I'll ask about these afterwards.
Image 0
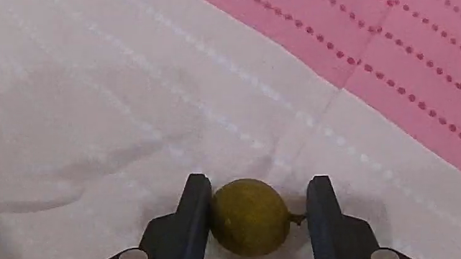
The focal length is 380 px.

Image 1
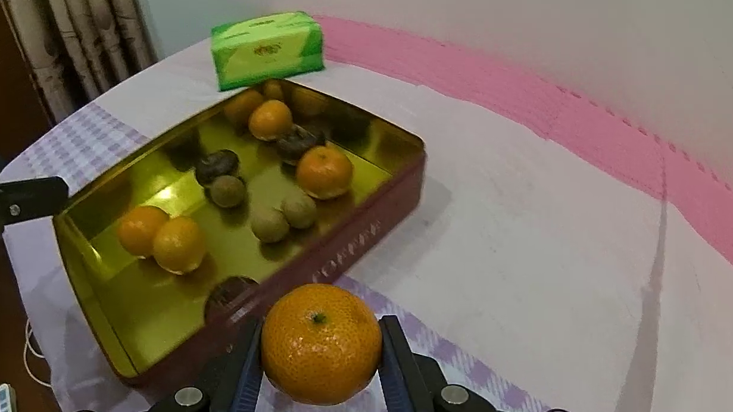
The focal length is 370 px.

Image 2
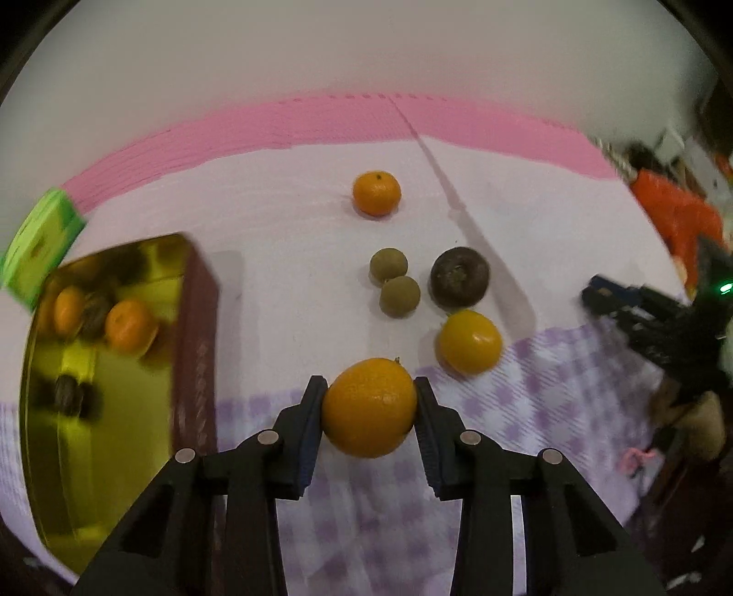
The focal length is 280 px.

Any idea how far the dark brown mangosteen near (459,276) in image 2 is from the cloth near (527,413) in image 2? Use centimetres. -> 11 centimeters.
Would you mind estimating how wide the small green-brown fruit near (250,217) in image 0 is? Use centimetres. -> 3 centimeters.
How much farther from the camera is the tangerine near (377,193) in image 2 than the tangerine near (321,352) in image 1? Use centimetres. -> 10 centimeters.
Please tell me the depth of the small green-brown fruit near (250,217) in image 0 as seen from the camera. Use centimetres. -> 11 centimeters.
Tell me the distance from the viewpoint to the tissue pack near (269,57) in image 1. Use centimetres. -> 40 centimeters.
